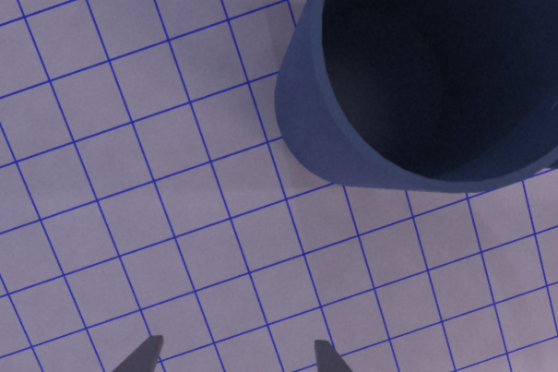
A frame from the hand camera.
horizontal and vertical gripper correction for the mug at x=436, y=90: 93 millimetres right / 85 millimetres up
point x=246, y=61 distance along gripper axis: 89 millimetres
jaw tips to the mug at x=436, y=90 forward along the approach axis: 88 millimetres
